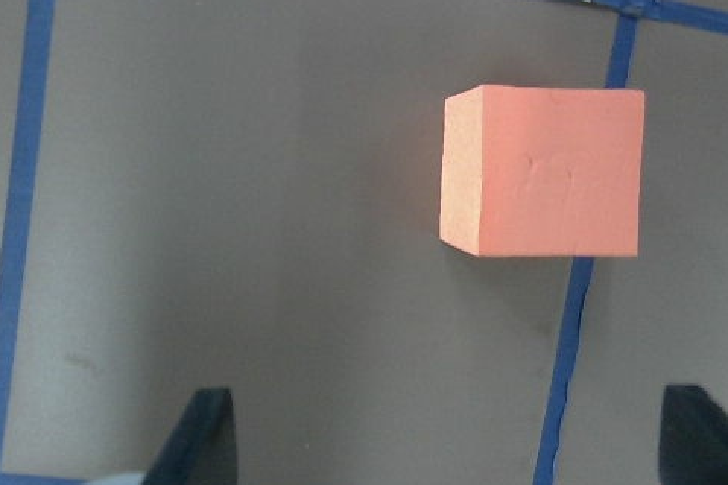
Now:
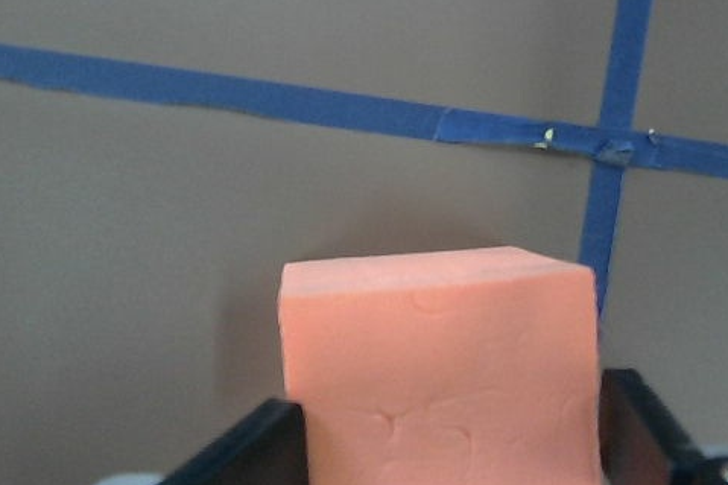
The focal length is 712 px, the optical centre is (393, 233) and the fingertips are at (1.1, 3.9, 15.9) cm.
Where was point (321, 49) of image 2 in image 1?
out of view
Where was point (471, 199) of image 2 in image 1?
[542, 33]
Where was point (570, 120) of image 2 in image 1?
out of view
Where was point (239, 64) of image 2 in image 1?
out of view
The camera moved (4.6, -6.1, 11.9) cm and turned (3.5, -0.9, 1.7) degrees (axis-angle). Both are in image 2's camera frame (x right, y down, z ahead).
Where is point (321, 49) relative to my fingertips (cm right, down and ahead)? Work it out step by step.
In image 1: out of view, so can't triangulate
Estimated depth ≈ 18.9 cm
Right of the camera = (x - centre x) · depth / focal length = (321 - 393) · 18.9 / 712 = -1.9 cm
Down from the camera = (y - centre y) · depth / focal length = (49 - 233) · 18.9 / 712 = -4.9 cm
Offset = (right, down, depth) - fingertips = (-1.9, -4.9, 18.9) - (1.1, 3.9, 15.9) = (-3.0, -8.8, 3.0) cm
Is that point where the fingertips would close? no
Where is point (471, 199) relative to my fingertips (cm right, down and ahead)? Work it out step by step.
In image 1: (542, 33)
Lens distortion: small
With the camera's turn undone = (542, 33) rotated by (-3.5, 0.9, -1.7) degrees = (546, 74)
Parallax in y = 74 - 199 = -125 px
Pixels from centre = 74 - 233 = -159 px
Depth = (focal length · move down - pixels from centre · move ahead) / parallax = (712 · (-6.1) - (-159) · 11.9) / (-125) = (-4343.2 - (-1892.1)) / (-125) = -2451.1 / (-125) = 19.6 cm
Right of the camera = (x - centre x) · depth / focal length = (471 - 393) · 19.6 / 712 = 2.1 cm
Down from the camera = (y - centre y) · depth / focal length = (199 - 233) · 19.6 / 712 = -0.9 cm
Offset = (right, down, depth) - fingertips = (2.1, -0.9, 19.6) - (1.1, 3.9, 15.9) = (1.0, -4.8, 3.7) cm
Is that point where the fingertips would close? no
